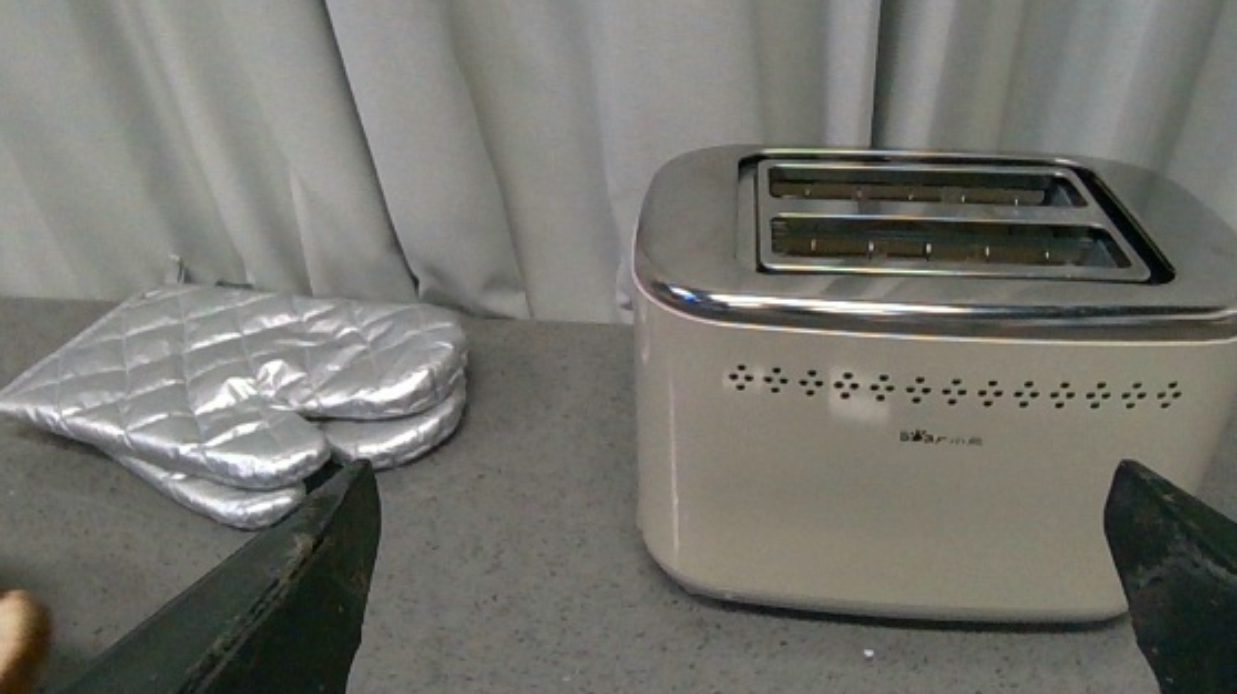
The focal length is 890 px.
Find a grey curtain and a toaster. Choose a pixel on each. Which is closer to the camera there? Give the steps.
Grey curtain: pixel (497, 9), depth ≈ 54.1 cm
Toaster: pixel (941, 386), depth ≈ 33.0 cm
Comparison: 33.0 < 54.1
Closer to the camera: toaster
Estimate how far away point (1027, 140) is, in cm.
59.1
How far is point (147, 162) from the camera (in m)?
0.600
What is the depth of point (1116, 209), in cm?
38.5
